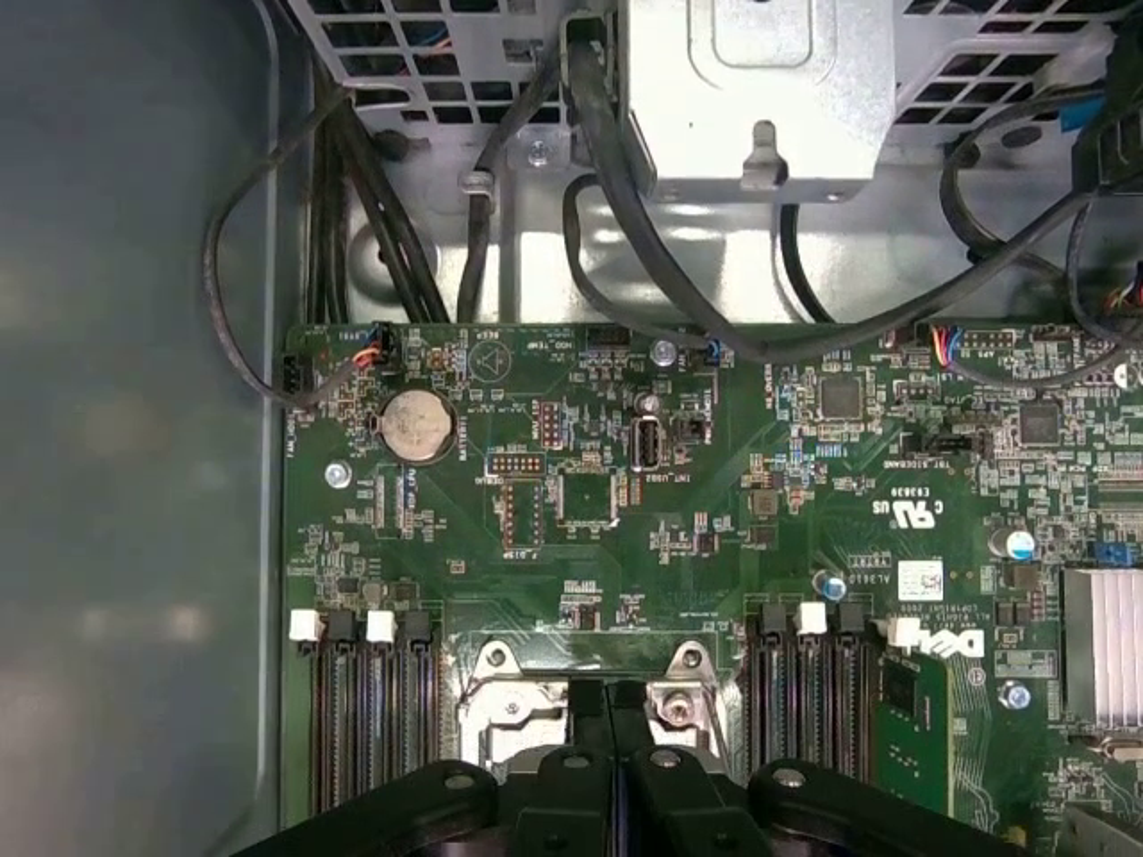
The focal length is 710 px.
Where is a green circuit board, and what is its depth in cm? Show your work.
Position in the image: (613, 507)
Endpoints: (284, 577), (1059, 594)
Apparent size = √((1059 - 284)² + (594 - 577)²) = 775 px
True size ≈ 22.4 cm
Distance = focal length × true size / apparent size = 710 × 22.4 / 775 = 20.5 cm
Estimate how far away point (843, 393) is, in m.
0.206
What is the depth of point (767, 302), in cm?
21.9
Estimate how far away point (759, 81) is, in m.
0.126
